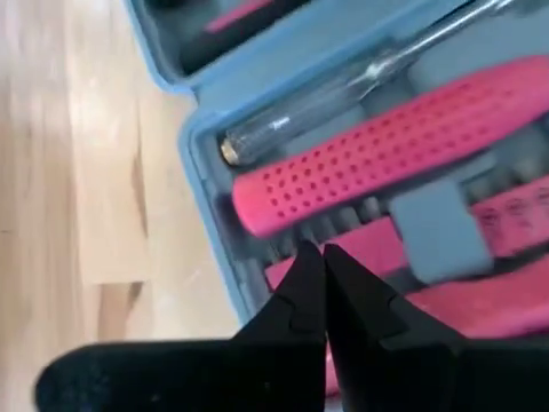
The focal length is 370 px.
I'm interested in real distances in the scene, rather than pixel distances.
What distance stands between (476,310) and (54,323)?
8.40 inches

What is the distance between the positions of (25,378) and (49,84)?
171mm

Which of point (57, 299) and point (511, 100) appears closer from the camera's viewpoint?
point (511, 100)

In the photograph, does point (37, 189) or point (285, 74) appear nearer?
point (285, 74)

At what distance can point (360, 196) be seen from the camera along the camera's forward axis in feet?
0.451

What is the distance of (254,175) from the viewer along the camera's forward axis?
15.0 centimetres

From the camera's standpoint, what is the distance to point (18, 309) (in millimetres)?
223

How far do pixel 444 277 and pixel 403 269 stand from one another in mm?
14

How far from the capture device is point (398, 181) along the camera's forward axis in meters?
0.135

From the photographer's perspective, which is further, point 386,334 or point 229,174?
point 229,174

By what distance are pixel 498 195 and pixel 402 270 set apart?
41 millimetres

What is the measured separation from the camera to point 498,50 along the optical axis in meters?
0.120

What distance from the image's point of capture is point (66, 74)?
0.720ft

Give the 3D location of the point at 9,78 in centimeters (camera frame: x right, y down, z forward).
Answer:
(-16.4, -7.9, 23.7)

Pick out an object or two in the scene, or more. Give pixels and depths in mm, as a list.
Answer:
- red dotted handle (396, 144): 128 mm

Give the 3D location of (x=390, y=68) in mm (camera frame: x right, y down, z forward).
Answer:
(42, -50, 132)

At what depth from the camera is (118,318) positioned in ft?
0.642

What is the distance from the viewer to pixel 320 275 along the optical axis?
0.085m
